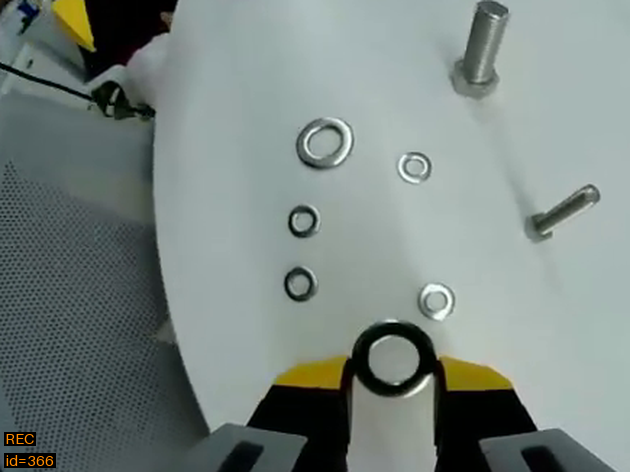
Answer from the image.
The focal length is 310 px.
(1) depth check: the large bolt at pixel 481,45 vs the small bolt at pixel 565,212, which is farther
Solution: The large bolt
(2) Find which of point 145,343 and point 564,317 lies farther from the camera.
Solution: Point 145,343
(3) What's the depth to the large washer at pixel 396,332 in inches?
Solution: Roughly 4.8 inches
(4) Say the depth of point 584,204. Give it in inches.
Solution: Roughly 3.5 inches
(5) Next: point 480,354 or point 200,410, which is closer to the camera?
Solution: Point 480,354
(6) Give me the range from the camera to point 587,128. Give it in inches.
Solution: Roughly 5.5 inches
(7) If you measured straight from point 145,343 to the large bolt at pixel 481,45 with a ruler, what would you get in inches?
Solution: Roughly 11.4 inches
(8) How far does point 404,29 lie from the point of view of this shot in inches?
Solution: Roughly 7.6 inches
